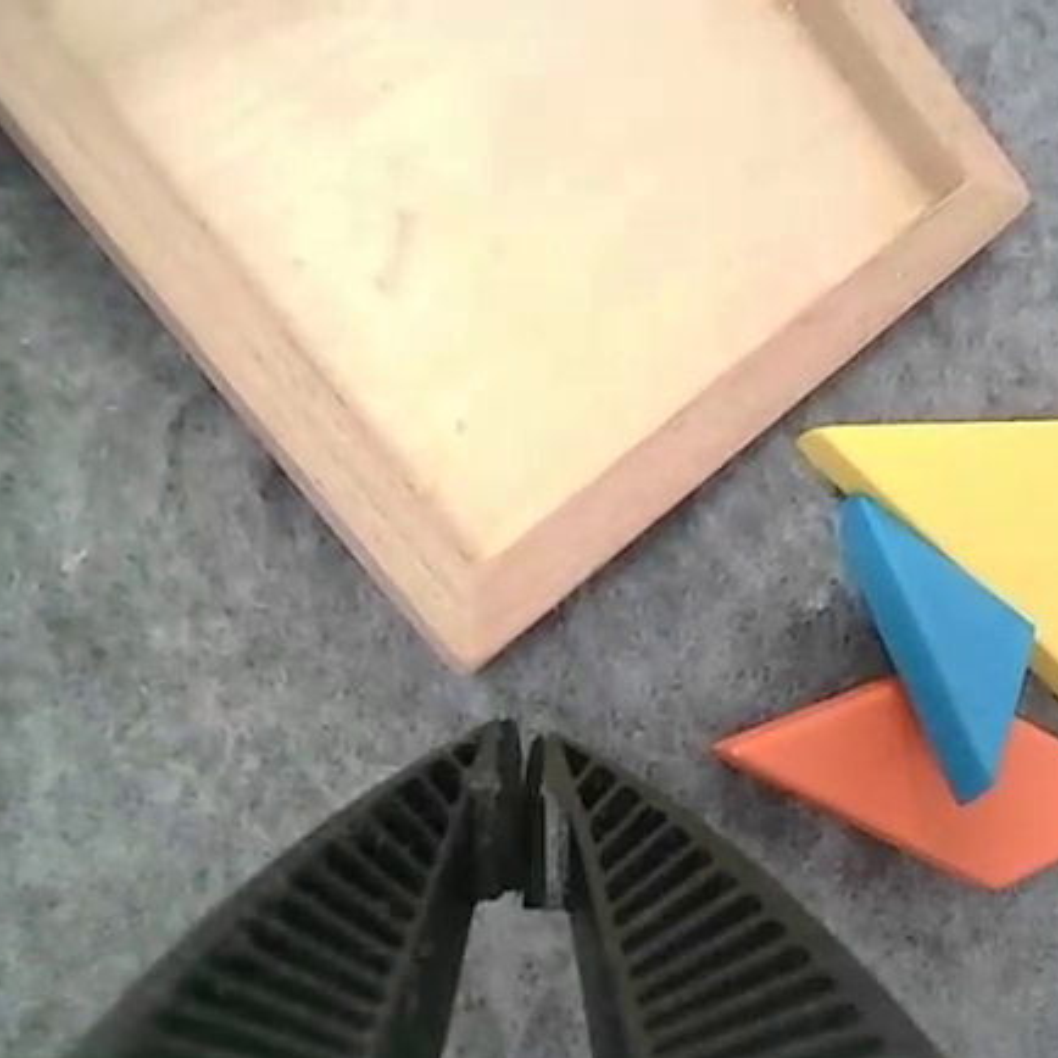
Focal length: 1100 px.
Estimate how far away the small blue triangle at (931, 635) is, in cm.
16.5
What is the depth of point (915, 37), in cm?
18.0
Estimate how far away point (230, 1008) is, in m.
0.09
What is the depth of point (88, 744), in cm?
13.9
